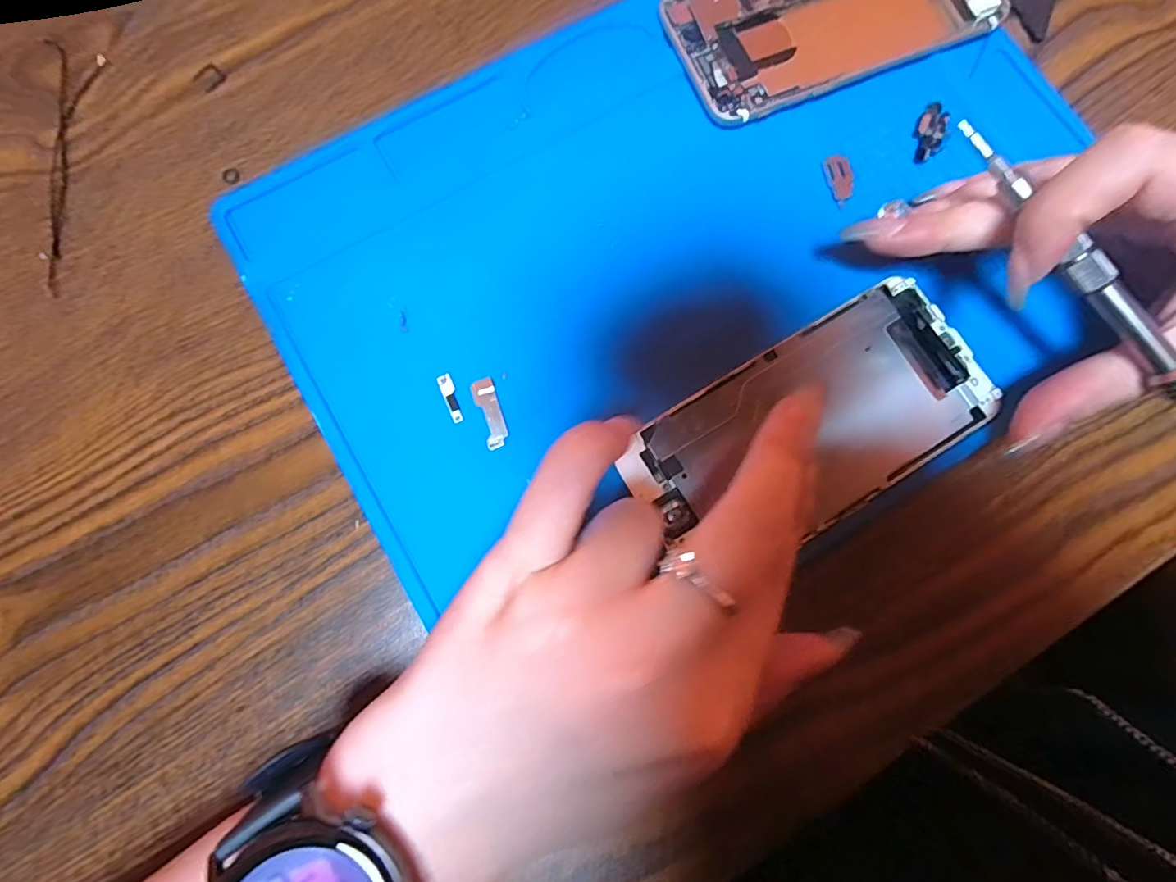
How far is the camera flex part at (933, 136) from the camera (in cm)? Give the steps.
Edge pixels: (933, 102), (924, 162)
Actual size ~ 2.5 cm
Apparent size = sqrt((933 - 924)**2 + (162 - 102)**2) = 61 px
Focal length ~ 530 px
Depth = focal length * actual size / apparent size = 530 * 2.5 / 61 = 21.7 cm
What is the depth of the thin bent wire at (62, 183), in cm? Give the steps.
Edge pixels: (59, 41), (55, 297)
Actual size ~ 10.1 cm
Apparent size = sqrt((59 - 55)**2 + (297 - 41)**2) = 256 px
Depth = focal length * actual size / apparent size = 530 * 10.1 / 256 = 20.9 cm
